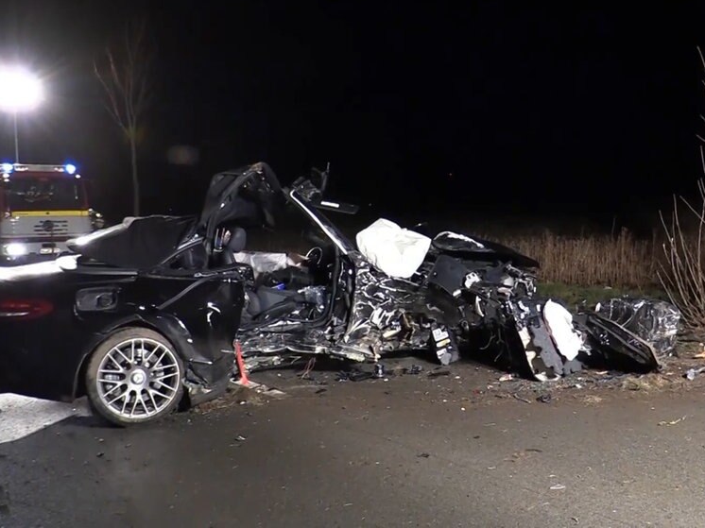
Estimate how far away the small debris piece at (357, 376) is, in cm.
761.3
